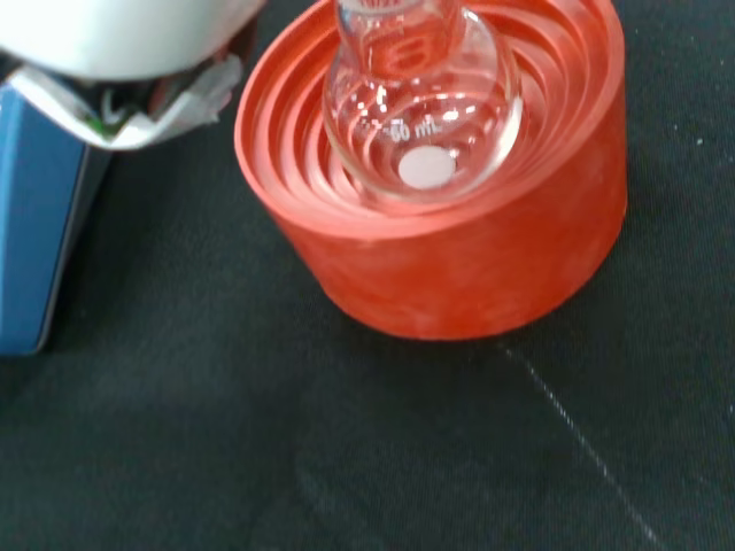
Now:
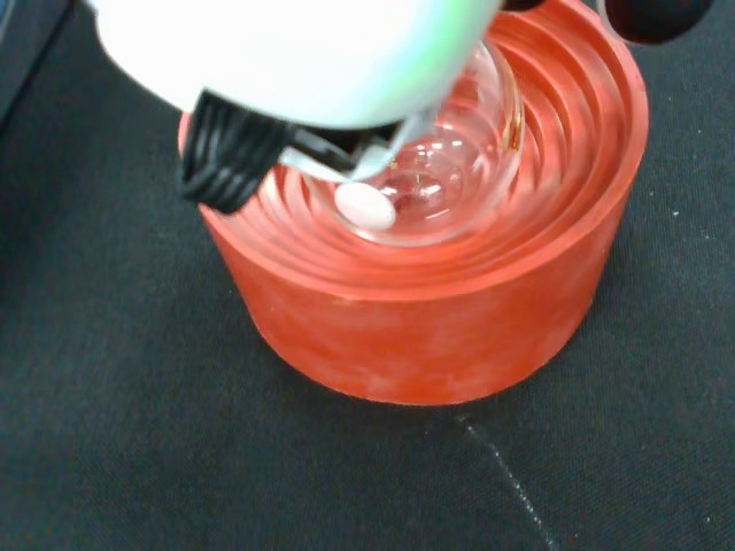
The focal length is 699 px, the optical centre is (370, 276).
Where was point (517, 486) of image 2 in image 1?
[551, 395]
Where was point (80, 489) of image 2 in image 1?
[193, 429]
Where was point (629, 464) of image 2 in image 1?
[655, 368]
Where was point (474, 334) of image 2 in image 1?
[487, 260]
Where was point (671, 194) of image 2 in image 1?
[694, 125]
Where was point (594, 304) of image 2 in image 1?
[621, 233]
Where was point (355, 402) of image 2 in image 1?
[408, 340]
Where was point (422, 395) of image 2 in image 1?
[461, 326]
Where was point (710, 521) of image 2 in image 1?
[732, 409]
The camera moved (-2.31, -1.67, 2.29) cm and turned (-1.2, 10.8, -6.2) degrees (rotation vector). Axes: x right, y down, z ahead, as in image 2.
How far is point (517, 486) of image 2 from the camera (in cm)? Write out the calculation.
Same point in image 1: (551, 395)
Lens distortion: small
Without the rotation = (551, 395) rotated by (1.2, -10.8, 6.2) degrees = (403, 388)
Parallax in x = 403 − 517 = -114 px
Pixels from centre = 403 − 370 = 33 px
Depth = (focal length × move right − pixels from centre × move ahead) ÷ parallax = (699 × (-2.31) − 33 × 2.29) ÷ (-114) = (-1614.69 − 75.57) ÷ (-114) = -1690.26 ÷ (-114) = 14.8 cm
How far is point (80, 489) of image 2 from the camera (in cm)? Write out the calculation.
Same point in image 1: (193, 429)
Lens distortion: small
Without the rotation = (193, 429) rotated by (1.2, -10.8, 6.2) degrees = (29, 395)
Parallax in y = 395 − 489 = -94 px
Pixels from centre = 395 − 276 = 119 px
Depth = (focal length × move down − pixels from centre × move ahead) ÷ parallax = (699 × (-1.67) − 119 × 2.29) ÷ (-94) = (-1167.33 − 272.51) ÷ (-94) = -1439.84 ÷ (-94) = 15.3 cm
